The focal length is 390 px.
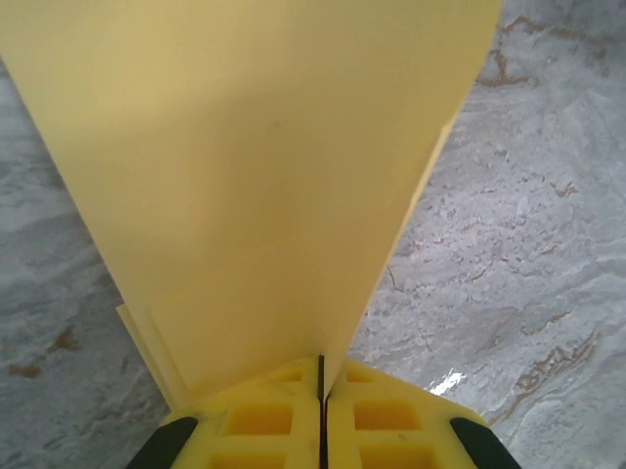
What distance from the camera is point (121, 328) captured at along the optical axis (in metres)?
0.07

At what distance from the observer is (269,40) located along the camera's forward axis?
0.08 meters

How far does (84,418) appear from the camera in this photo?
0.243 feet

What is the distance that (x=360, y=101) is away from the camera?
0.09 meters

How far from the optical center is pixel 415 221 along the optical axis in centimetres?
10.5

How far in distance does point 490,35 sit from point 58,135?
110 mm

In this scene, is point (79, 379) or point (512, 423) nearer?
point (79, 379)

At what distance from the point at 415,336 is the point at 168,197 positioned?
77mm

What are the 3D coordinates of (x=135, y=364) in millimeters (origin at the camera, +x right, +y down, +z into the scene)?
(-37, 26, 77)

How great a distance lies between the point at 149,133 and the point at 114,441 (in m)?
0.06

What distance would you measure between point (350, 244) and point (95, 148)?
5.8cm

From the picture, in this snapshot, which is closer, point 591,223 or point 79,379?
point 79,379

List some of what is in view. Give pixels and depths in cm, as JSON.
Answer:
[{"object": "folded paper", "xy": [255, 176], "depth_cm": 8.1}, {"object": "table", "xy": [528, 254], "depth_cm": 12.9}]

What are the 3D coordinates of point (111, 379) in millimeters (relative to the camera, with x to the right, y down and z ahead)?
(-41, 29, 75)

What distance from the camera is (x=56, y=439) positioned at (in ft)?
0.24

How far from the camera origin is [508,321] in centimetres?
12.9

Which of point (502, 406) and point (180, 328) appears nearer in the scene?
point (180, 328)

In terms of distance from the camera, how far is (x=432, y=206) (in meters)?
0.11
